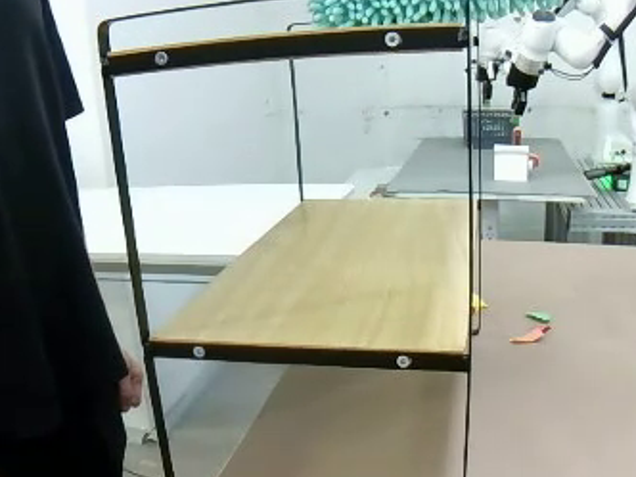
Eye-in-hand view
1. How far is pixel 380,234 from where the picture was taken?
0.63 m
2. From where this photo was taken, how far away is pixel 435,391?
0.66 m
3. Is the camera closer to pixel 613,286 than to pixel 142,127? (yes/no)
Yes
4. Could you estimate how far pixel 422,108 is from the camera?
3.51 m
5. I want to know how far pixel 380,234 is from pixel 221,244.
0.64 m
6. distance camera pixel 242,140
3.08 m
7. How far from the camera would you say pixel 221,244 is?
1.23 m
